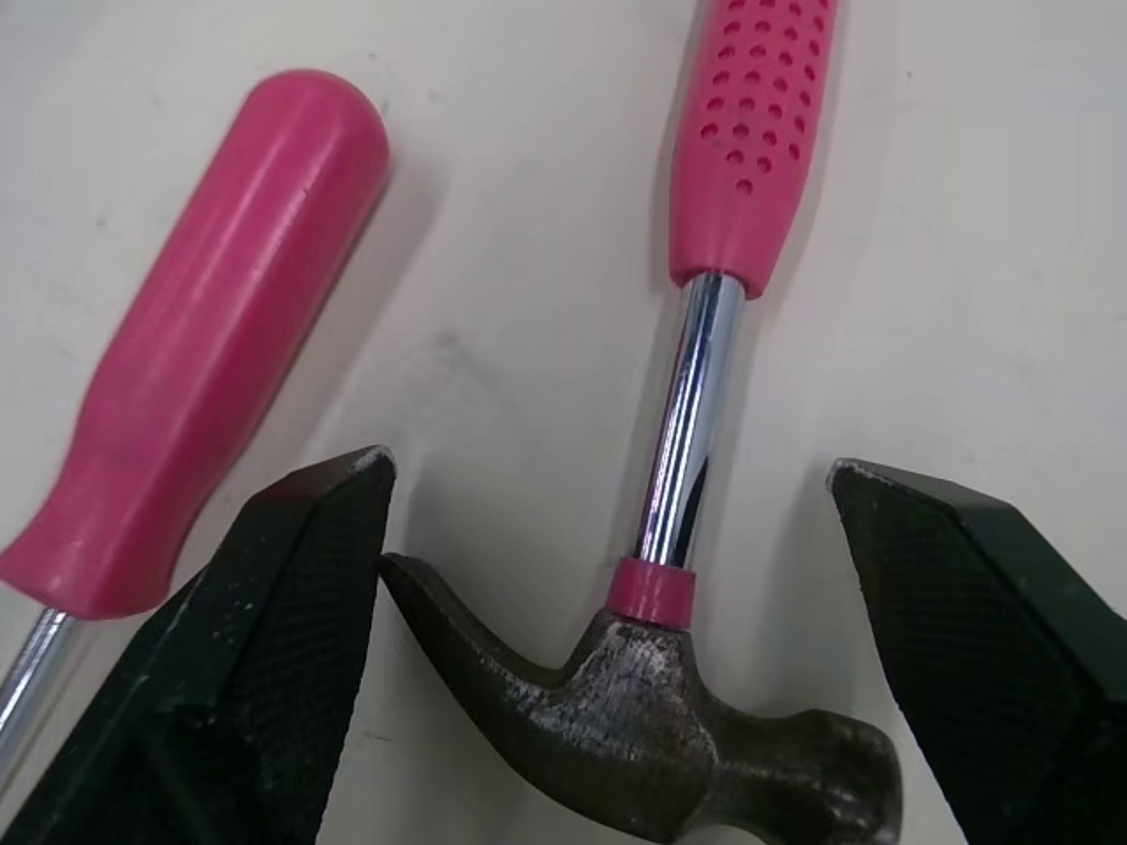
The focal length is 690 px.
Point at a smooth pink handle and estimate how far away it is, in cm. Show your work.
Pixel: (194, 365)
Endpoints: (62, 608), (346, 83)
Size in pixels = sqrt((346 - 62)**2 + (608 - 83)**2) = 597 px
True size ~ 8.6 cm
Depth = focal length * true size / size in pixels = 690 * 8.6 / 597 = 9.9 cm
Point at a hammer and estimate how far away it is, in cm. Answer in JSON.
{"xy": [620, 731], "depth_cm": 8.8}
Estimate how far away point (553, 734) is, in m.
0.088
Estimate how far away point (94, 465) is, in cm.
9.3
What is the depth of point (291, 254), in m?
0.102
